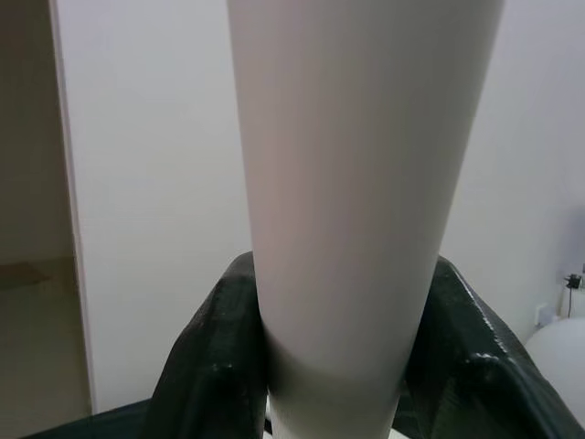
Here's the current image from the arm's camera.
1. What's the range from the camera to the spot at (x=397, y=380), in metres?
About 0.071 m.
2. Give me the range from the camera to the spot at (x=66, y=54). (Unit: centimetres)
About 40.7 cm.
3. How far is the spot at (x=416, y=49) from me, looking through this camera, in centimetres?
About 5.1 cm.
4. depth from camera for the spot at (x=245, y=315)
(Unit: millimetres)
About 62 mm.
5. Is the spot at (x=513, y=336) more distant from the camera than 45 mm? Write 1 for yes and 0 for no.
1
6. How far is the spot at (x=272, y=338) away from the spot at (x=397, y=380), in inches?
About 1.0 in.
